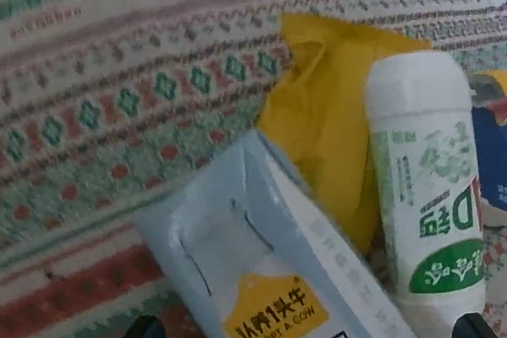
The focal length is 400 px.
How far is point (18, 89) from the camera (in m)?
0.132
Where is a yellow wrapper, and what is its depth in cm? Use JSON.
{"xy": [329, 121], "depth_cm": 14.8}
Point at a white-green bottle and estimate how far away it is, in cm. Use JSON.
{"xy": [428, 185], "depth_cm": 12.0}
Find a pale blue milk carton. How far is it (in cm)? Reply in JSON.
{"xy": [284, 307], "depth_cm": 10.4}
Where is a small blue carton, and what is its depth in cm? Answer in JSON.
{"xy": [498, 166], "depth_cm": 17.7}
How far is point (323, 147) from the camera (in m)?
0.144
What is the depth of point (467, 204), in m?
0.121
